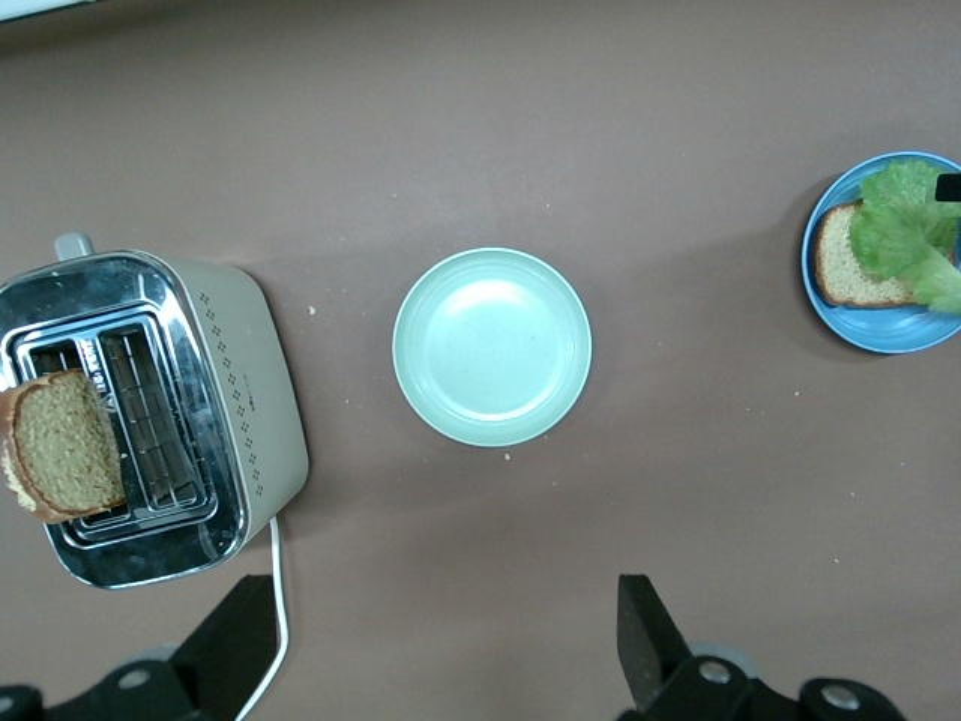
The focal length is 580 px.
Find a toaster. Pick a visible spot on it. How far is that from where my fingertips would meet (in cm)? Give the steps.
Where the fingertips would meet: pixel (449, 586), depth ≈ 16.4 cm
Toaster: pixel (174, 341), depth ≈ 42.1 cm
Forward = object depth − fingertip depth = 42.1 − 16.4 = 25.7 cm
Right of the fingertips ≈ -21.6 cm
Down from the fingertips ≈ -8.0 cm
Distance = √(forward² + right² + down²) = √(25.7² + (-21.6)² + (-8.0)²) = 34.5 cm
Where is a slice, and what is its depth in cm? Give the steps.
Pixel: (57, 443)
Opposite edges: (36, 379), (75, 518)
Apparent size = √((75 − 36)² + (518 − 379)²) = 144 px
Physical size ≈ 10.2 cm
Distance from the camera = focal length × physical size ÷ apparent size = 580 × 10.2 ÷ 144 = 41.1 cm
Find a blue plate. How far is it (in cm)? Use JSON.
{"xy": [909, 329], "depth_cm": 59.3}
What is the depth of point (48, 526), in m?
0.432
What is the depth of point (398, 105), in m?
0.581
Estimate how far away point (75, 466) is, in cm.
41.6
